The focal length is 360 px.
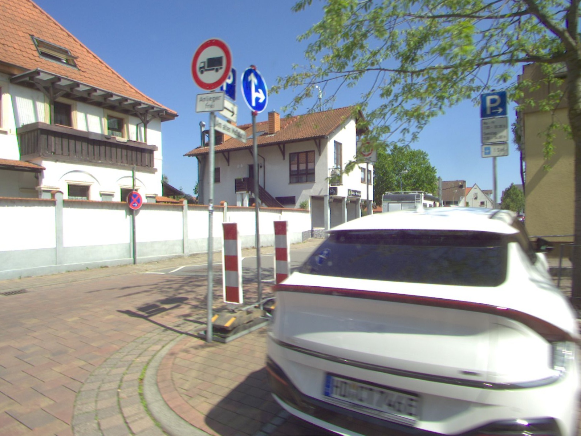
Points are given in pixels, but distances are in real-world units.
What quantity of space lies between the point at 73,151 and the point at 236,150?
1574cm

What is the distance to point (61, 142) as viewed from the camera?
13.1 m

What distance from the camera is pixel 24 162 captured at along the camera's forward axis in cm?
1283

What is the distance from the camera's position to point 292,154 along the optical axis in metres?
26.8

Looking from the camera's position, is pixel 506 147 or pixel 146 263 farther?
pixel 146 263

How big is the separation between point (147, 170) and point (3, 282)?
7735mm

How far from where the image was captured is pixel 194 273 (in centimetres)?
1017

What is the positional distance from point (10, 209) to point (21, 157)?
4.98 m

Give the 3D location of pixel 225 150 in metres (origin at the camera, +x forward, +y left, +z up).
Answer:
(28.38, 5.07, 5.10)

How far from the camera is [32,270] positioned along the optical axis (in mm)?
9897

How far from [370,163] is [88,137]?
35.1 feet

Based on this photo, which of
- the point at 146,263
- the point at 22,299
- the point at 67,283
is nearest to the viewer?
the point at 22,299

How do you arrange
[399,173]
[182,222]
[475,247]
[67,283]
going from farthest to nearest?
[399,173], [182,222], [67,283], [475,247]

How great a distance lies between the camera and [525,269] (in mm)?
1946

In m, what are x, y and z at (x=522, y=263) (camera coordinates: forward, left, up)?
(1.95, -1.31, -0.25)

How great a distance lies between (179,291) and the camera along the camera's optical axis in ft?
24.8

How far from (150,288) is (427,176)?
50.4m

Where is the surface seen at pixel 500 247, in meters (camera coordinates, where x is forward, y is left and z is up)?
(2.02, -1.23, -0.17)

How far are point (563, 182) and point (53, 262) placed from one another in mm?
14798

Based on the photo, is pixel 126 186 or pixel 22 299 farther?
pixel 126 186

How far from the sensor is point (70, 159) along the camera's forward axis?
523 inches

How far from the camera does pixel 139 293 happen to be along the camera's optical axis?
734 cm

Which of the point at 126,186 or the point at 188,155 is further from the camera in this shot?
the point at 188,155
